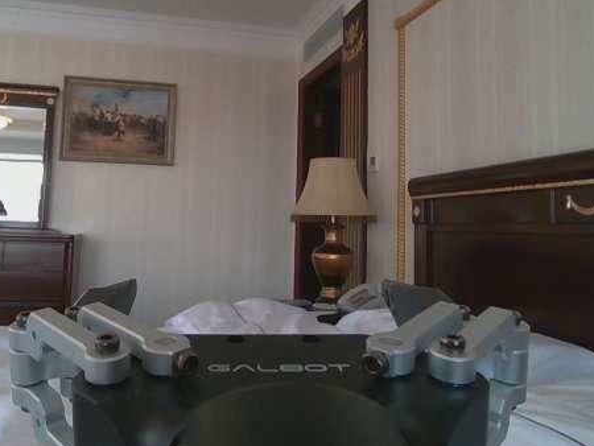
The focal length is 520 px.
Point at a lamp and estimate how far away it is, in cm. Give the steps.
Pixel: (334, 194)
Edges: (315, 158), (349, 269)
Apparent size = √((349 − 315)² + (269 − 158)²) = 116 px
Physical size ≈ 57.8 cm
Depth = focal length × physical size / apparent size = 520 × 57.8 / 116 = 259.1 cm
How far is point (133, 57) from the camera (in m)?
3.804
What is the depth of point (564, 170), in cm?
143.2
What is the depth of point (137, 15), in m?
3.785
